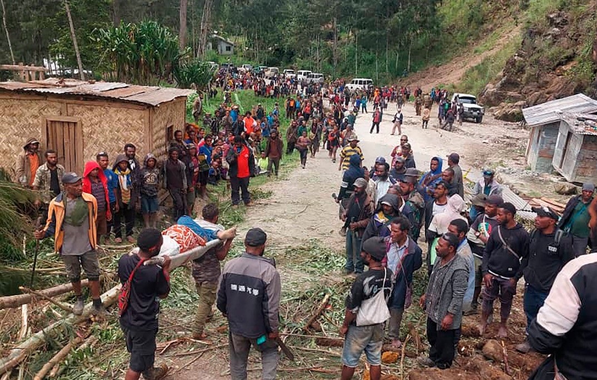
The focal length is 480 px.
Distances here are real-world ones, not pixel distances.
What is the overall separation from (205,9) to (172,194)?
33.4m

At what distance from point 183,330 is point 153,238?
2.00 metres

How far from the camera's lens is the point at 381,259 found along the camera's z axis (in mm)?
4102

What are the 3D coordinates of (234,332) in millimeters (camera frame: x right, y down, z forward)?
(-537, 1202, 4012)

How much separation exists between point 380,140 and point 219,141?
9966 mm

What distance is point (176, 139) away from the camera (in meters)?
9.77

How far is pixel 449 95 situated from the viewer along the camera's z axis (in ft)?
121

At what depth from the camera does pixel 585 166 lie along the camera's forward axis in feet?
45.3

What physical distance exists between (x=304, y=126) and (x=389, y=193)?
14.0 meters

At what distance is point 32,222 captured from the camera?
8180 mm

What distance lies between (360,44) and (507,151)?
33532 mm

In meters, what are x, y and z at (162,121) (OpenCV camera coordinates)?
(-2.76, -1.40, 9.65)

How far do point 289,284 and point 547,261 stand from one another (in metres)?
3.39

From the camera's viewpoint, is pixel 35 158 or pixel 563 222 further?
pixel 35 158

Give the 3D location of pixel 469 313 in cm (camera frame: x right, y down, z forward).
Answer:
(235, 170, 650)

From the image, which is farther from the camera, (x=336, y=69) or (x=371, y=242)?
(x=336, y=69)

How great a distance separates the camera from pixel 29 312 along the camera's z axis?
217 inches

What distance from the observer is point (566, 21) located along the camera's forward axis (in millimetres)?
28531

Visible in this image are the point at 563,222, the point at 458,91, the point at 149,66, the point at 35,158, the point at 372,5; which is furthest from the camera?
the point at 372,5

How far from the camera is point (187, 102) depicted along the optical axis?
76.2 ft

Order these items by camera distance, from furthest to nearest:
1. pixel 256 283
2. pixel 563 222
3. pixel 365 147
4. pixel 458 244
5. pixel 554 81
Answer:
pixel 554 81
pixel 365 147
pixel 563 222
pixel 458 244
pixel 256 283

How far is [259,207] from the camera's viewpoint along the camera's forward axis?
426 inches

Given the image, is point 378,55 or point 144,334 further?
point 378,55
